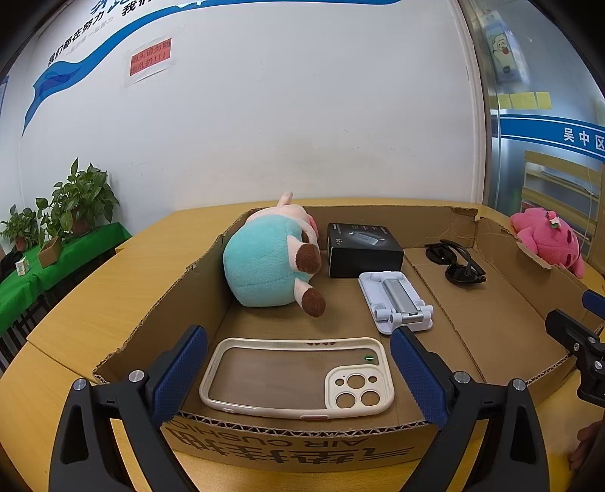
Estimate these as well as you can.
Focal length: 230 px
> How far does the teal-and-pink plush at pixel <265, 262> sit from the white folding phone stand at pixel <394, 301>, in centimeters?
13.8 cm.
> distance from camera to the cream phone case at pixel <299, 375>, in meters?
0.177 m.
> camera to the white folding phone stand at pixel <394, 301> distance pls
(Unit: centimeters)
22.6 cm.
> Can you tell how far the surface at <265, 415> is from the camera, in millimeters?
143 mm.
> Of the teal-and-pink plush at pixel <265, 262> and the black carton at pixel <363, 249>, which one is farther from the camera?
The black carton.
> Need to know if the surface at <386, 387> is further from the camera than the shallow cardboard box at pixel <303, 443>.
Yep.
